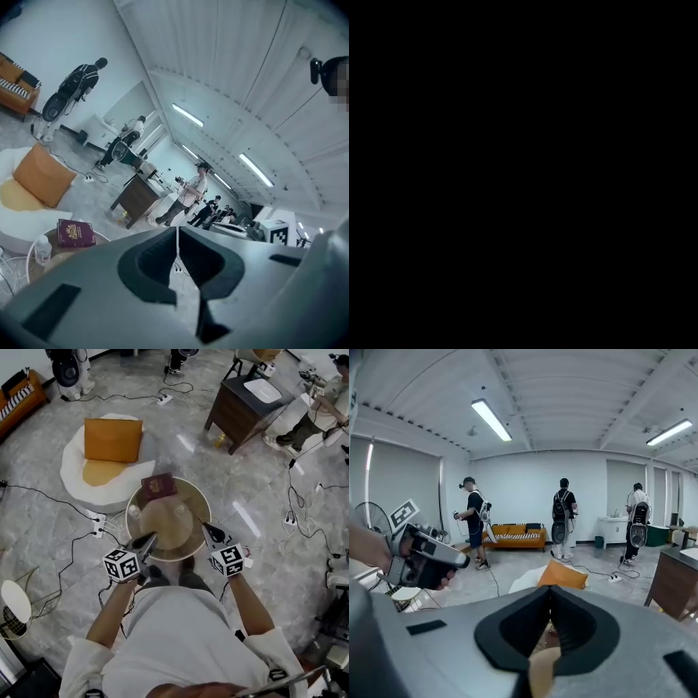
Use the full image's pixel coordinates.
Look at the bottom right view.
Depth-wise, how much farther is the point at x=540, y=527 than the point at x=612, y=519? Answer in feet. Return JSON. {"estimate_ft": 3.0}
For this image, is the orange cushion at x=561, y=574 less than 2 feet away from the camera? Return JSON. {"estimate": false}
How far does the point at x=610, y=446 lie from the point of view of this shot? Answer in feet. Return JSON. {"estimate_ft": 8.1}
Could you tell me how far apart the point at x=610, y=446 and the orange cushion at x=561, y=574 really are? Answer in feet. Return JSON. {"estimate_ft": 12.0}
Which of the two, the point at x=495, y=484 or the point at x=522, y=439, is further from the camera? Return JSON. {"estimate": "point at x=495, y=484"}
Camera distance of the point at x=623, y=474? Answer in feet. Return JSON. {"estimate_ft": 8.9}
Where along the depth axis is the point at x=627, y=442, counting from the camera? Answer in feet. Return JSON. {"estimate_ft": 6.6}
